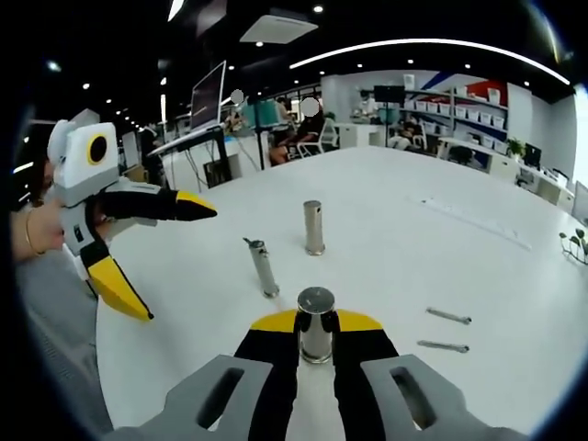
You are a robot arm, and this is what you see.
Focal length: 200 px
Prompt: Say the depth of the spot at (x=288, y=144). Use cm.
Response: ~210.8cm

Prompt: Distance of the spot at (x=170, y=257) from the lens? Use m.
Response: ~0.241m

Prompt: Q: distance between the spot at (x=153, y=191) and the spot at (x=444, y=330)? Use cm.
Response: ~30.2cm

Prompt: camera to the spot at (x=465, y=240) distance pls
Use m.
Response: ~0.224m

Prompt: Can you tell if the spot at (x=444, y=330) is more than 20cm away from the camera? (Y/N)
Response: N

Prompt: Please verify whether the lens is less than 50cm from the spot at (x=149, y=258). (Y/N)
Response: Y

